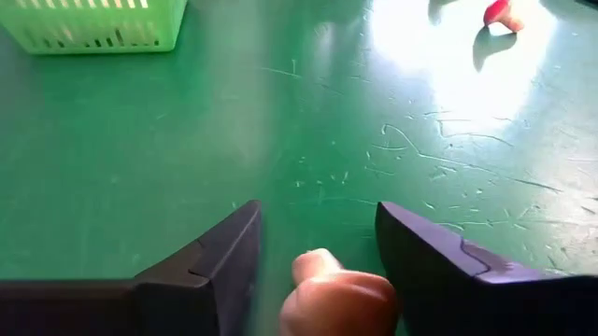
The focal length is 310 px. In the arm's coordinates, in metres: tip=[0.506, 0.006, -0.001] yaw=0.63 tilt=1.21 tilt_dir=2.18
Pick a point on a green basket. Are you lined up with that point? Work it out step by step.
Green basket: pixel (93, 23)
Going straight down, the gripper lands at: (326, 221)
Error right in the image ≈ -0.136 m
Error up in the image ≈ 0.125 m
Image right, in the arm's axes = (cos(yaw), sin(yaw)) = (cos(0.63), sin(0.63)) = (0.808, 0.589)
Image up, in the arm's axes = (-sin(yaw), cos(yaw)) = (-0.589, 0.808)
Move = error right × image right + error up × image up = -0.136 × (0.808, 0.589) + 0.125 × (-0.589, 0.808) = (-0.184, 0.021) m
New position = tip + move = (0.506, 0.006) + (-0.184, 0.021) = (0.322, 0.027) m
Distance to move = √((-0.184)² + 0.021²) = 0.185 m
Lined up (within 0.02 m)? 0.185 ≥ 0.02, so no
